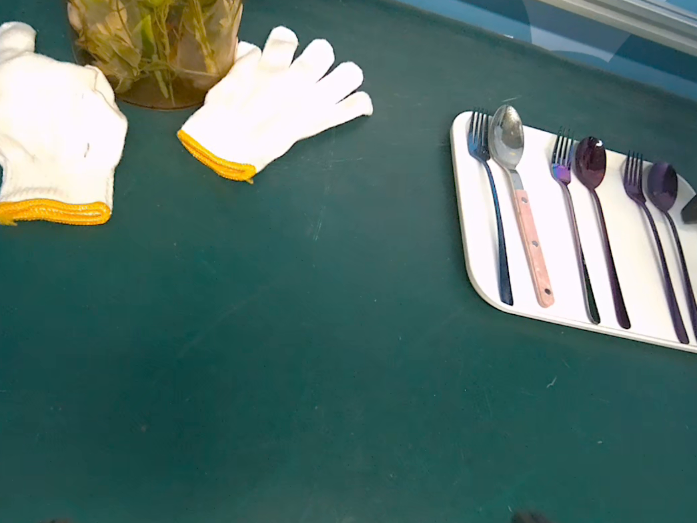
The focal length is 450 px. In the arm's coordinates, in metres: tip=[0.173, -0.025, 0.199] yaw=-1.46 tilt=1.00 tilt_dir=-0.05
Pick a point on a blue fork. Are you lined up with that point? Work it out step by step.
Blue fork: at (476, 139)
Where the gripper would land, going straight down: (211, 515)
Gap right in the image ≈ 0.230 m
Gap up in the image ≈ 0.304 m
Image right, in the arm's axes = (cos(yaw), sin(yaw)) = (cos(-1.46), sin(-1.46)) = (0.111, -0.994)
Image up, in the arm's axes = (-sin(yaw), cos(yaw)) = (0.994, 0.111)
Move = gap right × image right + gap up × image up = 0.230 × (0.111, -0.994) + 0.304 × (0.994, 0.111) = (0.328, -0.195) m
New position = tip + move = (0.173, -0.025) + (0.328, -0.195) = (0.501, -0.220) m
Length of the move = √(0.328² + (-0.195)²) = 0.382 m
Lined up (within 0.02 m)? 0.382 ≥ 0.02, so no
